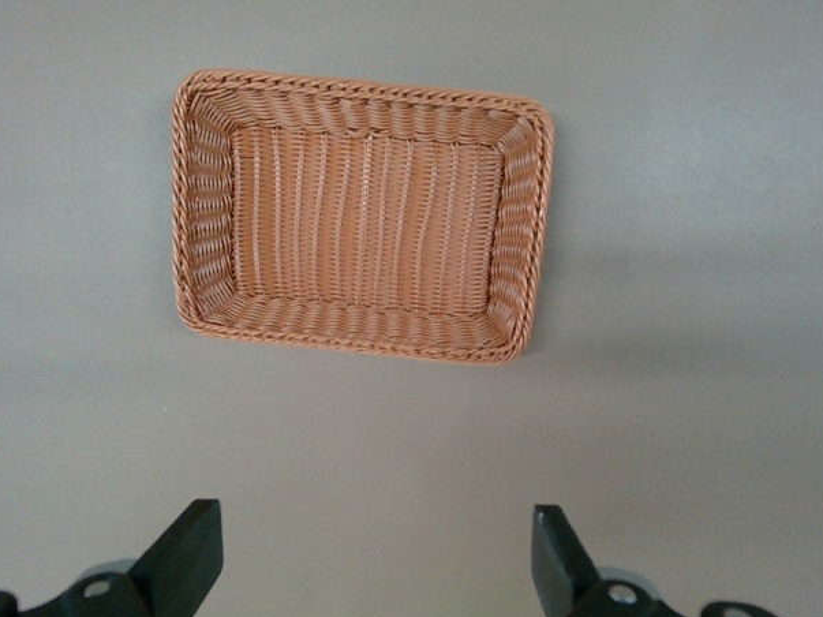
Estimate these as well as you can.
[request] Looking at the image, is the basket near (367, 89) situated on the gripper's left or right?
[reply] Hmm, left.
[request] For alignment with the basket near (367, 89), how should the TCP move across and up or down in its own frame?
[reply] The gripper should go 2.8 cm to the left and 25.0 cm up.
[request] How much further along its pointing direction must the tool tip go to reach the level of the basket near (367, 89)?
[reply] Something like 32.3 cm.
